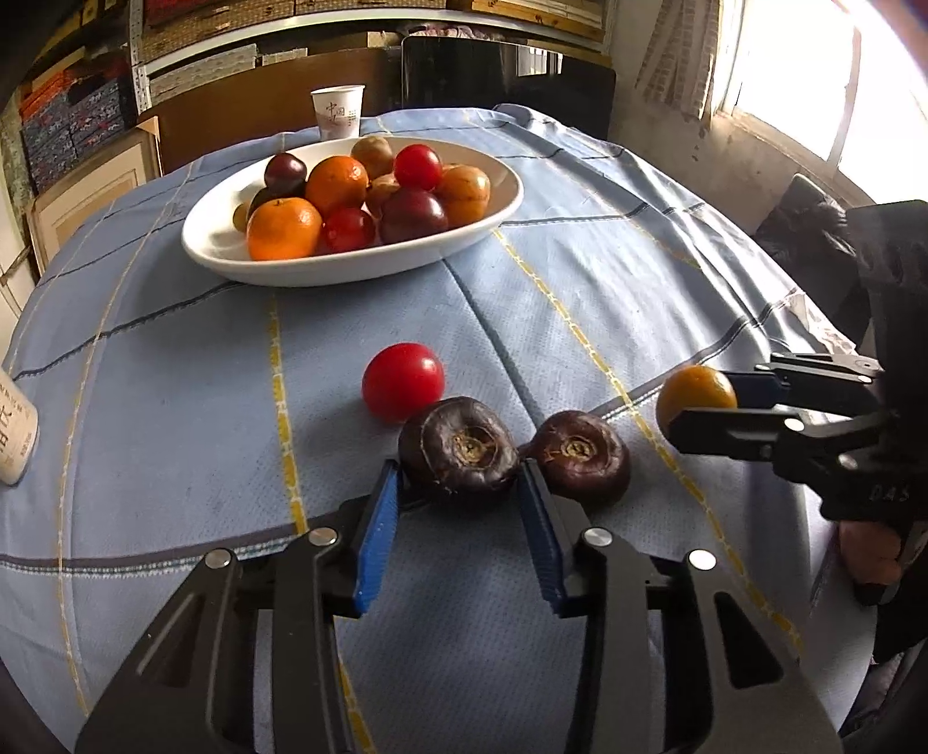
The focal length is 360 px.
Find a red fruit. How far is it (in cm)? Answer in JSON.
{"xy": [404, 378], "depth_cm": 13.1}
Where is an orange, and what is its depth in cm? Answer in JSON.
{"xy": [285, 228], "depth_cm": 16.4}
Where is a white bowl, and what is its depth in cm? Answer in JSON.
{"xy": [214, 245], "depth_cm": 19.7}
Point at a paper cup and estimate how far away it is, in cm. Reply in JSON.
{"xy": [336, 105], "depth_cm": 33.7}
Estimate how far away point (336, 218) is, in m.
0.181
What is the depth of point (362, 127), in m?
0.433
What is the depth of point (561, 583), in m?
0.067
